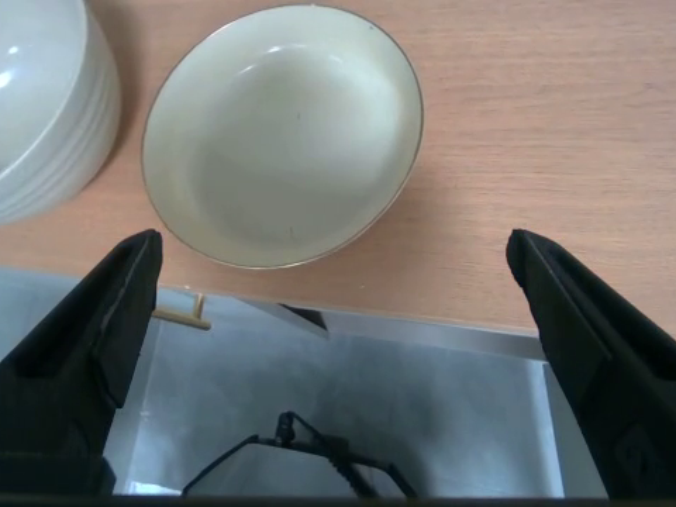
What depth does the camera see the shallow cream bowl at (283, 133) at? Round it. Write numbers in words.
Ten inches

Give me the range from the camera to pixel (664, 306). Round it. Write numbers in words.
Eight inches

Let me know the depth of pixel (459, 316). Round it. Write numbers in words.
Nine inches

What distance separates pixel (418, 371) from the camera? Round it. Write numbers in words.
Thirty-six inches

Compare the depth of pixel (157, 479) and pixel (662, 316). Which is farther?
Pixel (157, 479)

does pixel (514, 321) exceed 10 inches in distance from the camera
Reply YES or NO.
NO

